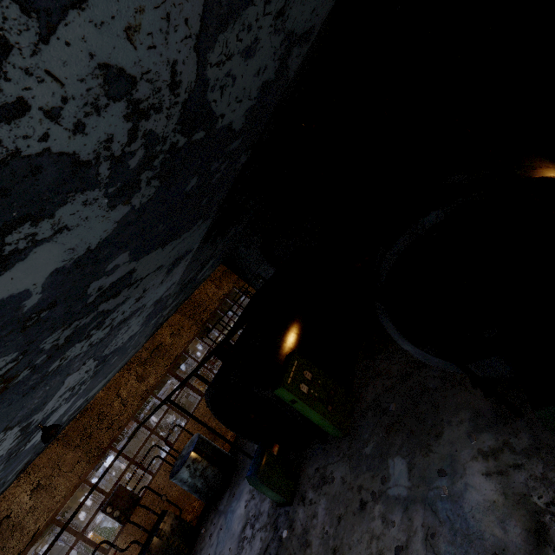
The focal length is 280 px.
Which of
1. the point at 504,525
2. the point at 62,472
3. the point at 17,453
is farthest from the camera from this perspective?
the point at 62,472

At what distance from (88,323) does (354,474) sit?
6.95m

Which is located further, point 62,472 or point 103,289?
point 62,472

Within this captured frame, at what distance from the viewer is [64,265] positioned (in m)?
3.34

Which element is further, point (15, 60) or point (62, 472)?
point (62, 472)

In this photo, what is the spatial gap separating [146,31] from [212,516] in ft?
48.9

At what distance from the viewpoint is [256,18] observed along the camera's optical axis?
10.6 feet

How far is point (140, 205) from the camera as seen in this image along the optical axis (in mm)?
3918

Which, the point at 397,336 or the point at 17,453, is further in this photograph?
the point at 17,453

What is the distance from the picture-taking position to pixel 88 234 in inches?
130

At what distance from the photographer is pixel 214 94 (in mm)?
3596

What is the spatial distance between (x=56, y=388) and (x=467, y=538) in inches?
338

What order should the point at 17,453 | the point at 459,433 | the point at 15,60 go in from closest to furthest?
the point at 15,60
the point at 459,433
the point at 17,453

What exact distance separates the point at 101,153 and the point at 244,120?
10.5 feet

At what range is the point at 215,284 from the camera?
66.3 feet

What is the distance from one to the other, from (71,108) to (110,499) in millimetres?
14047

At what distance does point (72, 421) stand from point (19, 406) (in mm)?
8348

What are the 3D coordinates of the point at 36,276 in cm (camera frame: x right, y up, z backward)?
(-262, 1, -302)

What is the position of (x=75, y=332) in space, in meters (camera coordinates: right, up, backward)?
(-3.75, -1.02, -5.16)

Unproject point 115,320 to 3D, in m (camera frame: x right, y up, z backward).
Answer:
(-4.03, -1.07, -6.92)

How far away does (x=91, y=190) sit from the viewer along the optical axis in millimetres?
2826

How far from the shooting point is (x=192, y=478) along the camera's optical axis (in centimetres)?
1151

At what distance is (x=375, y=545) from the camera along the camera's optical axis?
209 inches
